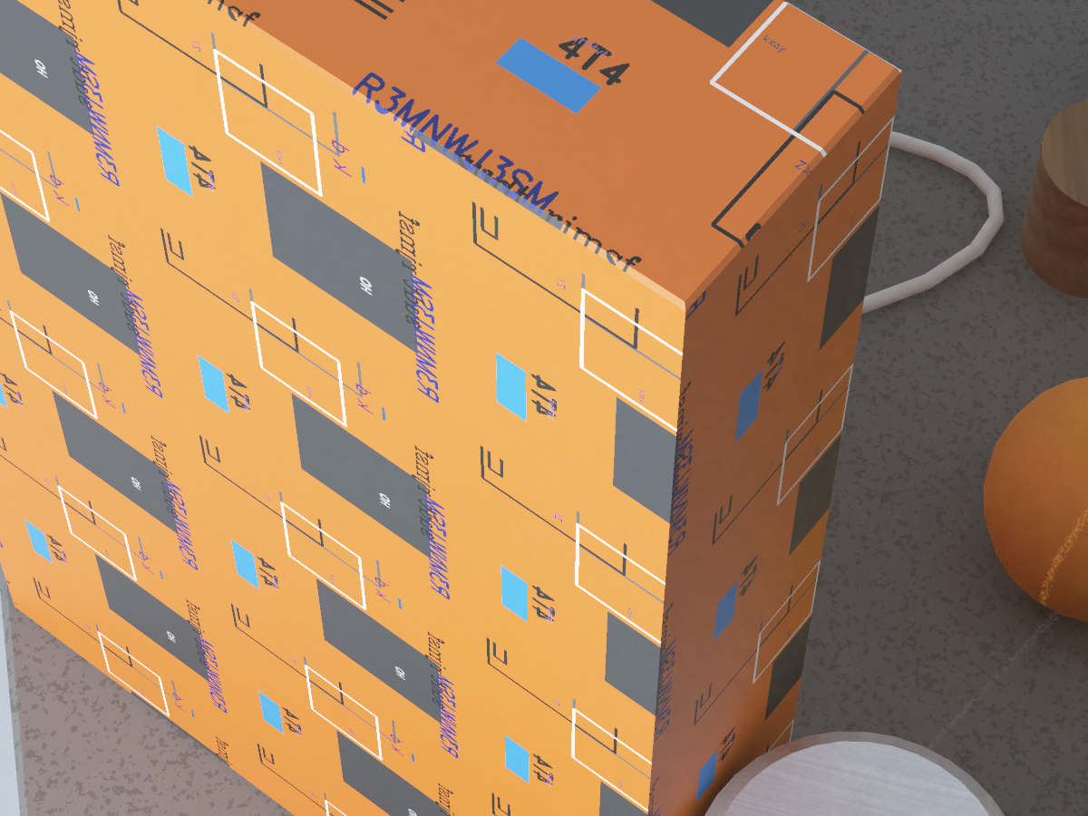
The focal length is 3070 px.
Compared to the surface at <855, 57>, how much farther from the lens is the surface at <275, 588>? -> Just about 17.4 cm.
Estimate the camera's range to the surface at <319, 247>. -> Estimated at 49.0 cm.
Depth to the surface at <457, 814>, please. -> The surface at <457, 814> sits about 64.9 cm away.
